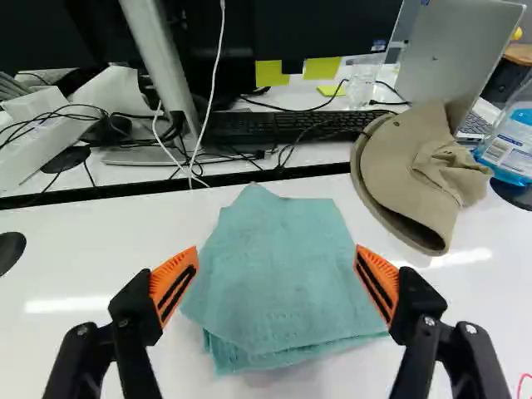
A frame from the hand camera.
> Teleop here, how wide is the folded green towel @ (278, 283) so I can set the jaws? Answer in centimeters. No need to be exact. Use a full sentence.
The span of the folded green towel @ (278, 283) from edge to edge is 21 centimeters.
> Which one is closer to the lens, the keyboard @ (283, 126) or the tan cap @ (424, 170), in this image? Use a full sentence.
Between the keyboard @ (283, 126) and the tan cap @ (424, 170), the one closer to the camera is the tan cap.
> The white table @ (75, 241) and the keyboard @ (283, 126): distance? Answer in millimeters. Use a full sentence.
The straight-line distance between the white table @ (75, 241) and the keyboard @ (283, 126) is 391 millimeters.
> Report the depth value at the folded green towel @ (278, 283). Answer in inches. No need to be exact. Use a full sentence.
Relative to the camera, the folded green towel @ (278, 283) sits at a depth of 8 inches.
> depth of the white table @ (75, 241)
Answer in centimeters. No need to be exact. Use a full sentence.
The distance from the camera to the white table @ (75, 241) is 27 centimeters.
